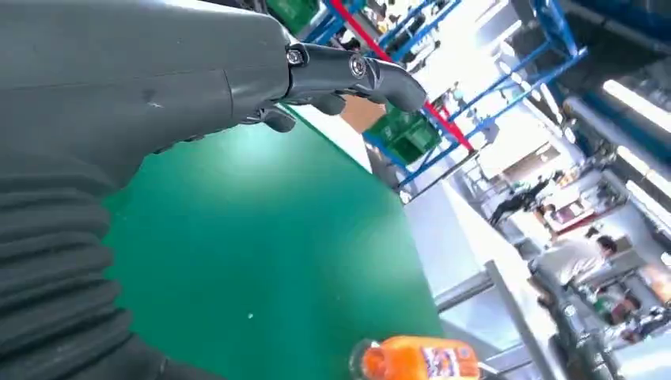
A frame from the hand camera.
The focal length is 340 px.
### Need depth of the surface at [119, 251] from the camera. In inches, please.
13.7 in.

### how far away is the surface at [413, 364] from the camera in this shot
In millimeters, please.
486 mm.

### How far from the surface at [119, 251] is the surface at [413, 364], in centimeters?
40.6 cm.

